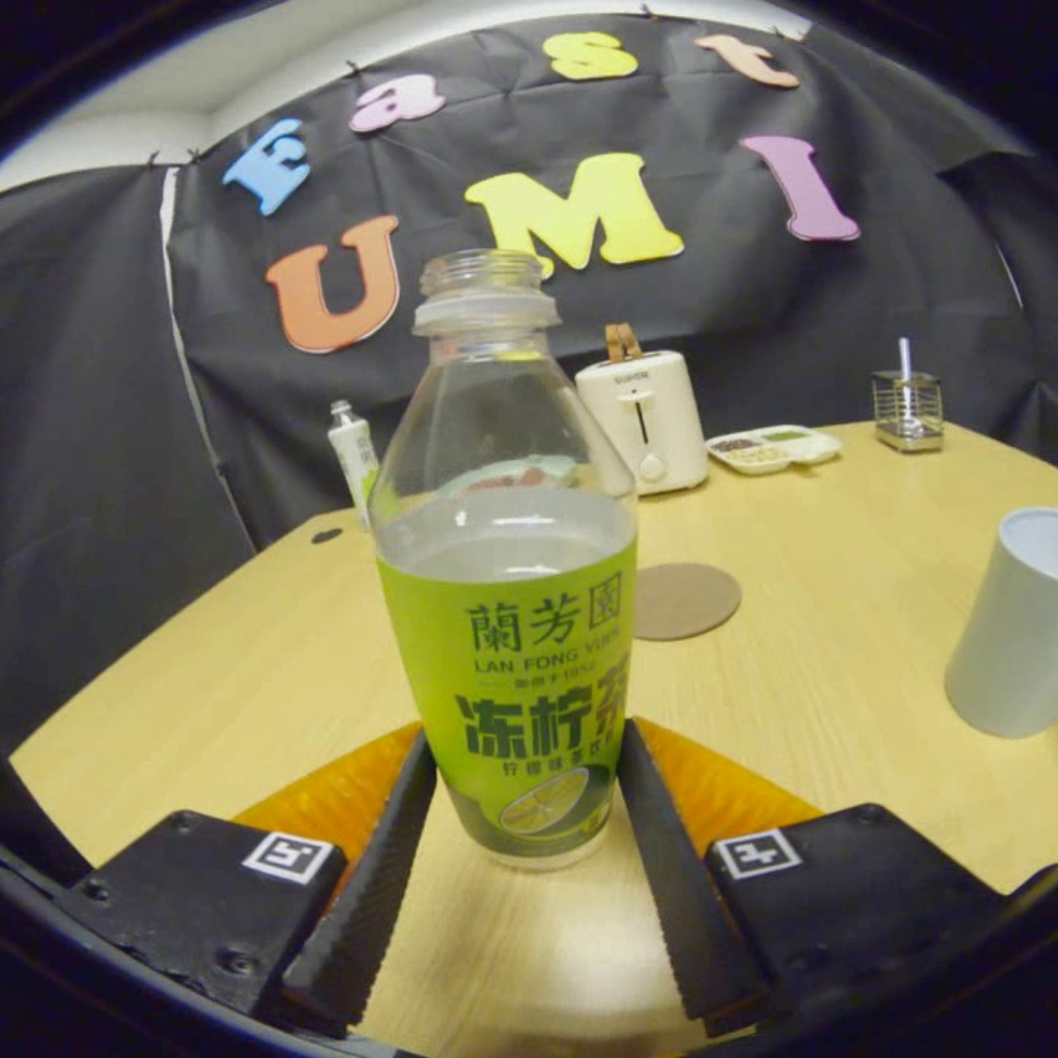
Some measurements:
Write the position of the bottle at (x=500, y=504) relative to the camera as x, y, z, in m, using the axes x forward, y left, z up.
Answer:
0.089, 0.006, 0.007
